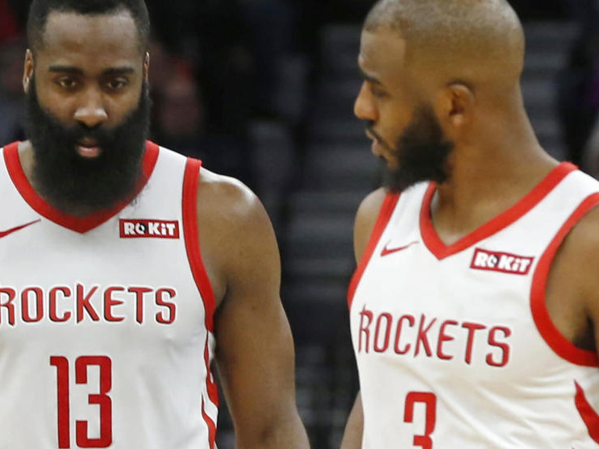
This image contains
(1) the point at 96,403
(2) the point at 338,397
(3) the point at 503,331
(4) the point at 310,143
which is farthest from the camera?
(4) the point at 310,143

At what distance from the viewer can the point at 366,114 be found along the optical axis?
6.55 m

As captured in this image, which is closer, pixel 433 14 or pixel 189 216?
pixel 433 14

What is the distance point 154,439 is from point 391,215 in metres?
1.14

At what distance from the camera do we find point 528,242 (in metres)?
6.42

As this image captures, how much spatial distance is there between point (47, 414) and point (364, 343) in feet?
4.27

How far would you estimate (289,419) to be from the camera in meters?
8.43

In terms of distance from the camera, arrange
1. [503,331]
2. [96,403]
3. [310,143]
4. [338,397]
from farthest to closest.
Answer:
[310,143] → [338,397] → [96,403] → [503,331]

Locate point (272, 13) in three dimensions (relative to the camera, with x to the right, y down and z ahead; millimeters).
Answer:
(-164, -1299, 21389)

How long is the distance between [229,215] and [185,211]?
117mm

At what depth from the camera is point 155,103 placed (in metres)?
19.6

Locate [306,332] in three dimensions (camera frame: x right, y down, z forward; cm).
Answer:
(4, 60, 1942)

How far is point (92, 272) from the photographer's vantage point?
7857 millimetres

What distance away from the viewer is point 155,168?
324 inches

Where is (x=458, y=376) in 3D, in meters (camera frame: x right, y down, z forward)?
(0.29, 0.28, 6.38)

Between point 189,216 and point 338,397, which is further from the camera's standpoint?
point 338,397

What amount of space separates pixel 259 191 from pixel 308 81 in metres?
3.25

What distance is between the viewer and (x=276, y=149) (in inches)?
823

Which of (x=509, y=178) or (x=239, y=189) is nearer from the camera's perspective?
(x=509, y=178)

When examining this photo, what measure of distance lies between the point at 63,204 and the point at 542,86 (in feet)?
46.5

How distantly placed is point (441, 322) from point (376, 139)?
0.43 metres

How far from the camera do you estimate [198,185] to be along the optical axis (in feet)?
27.0

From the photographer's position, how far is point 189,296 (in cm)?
792
